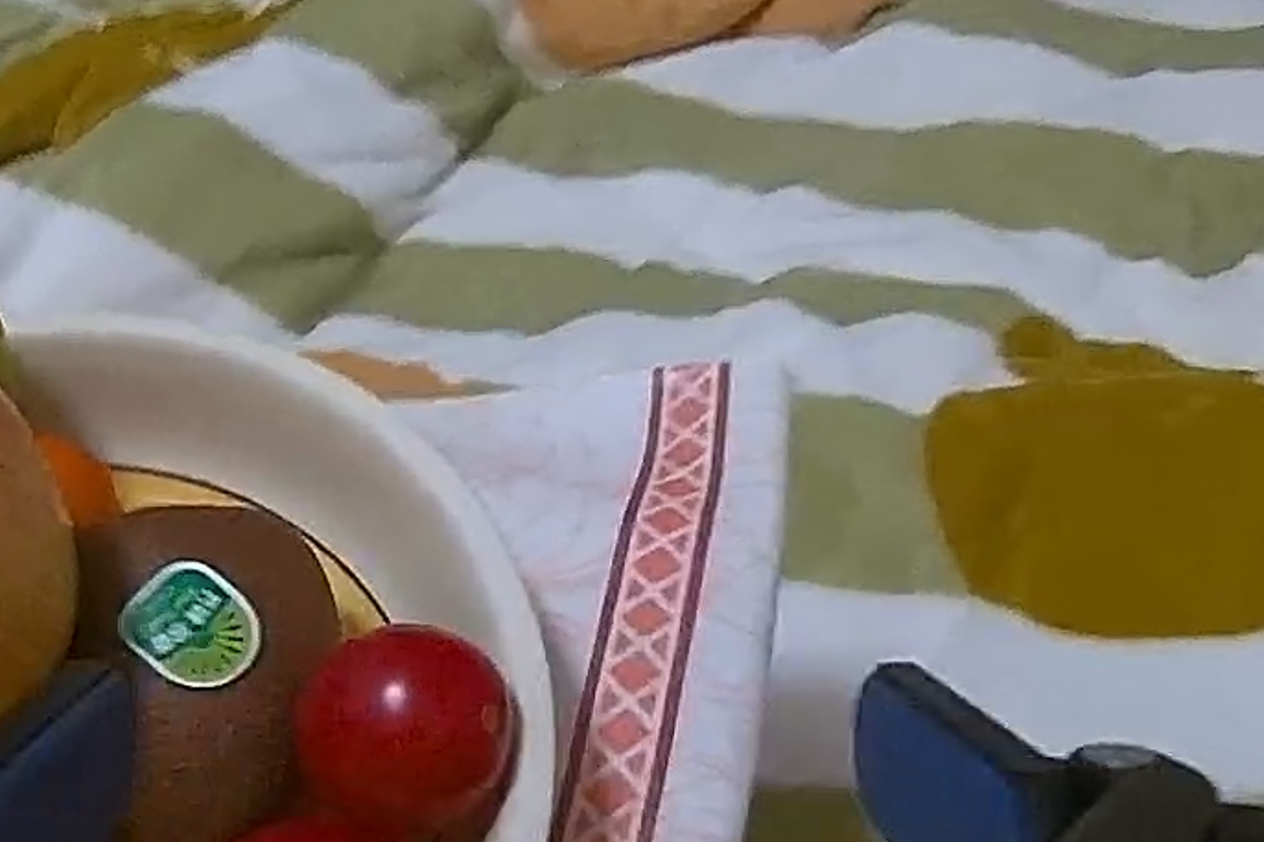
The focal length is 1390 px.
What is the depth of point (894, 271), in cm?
57.3
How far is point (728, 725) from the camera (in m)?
0.234
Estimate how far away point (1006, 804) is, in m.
0.103
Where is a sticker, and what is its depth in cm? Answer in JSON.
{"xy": [183, 625], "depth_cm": 20.5}
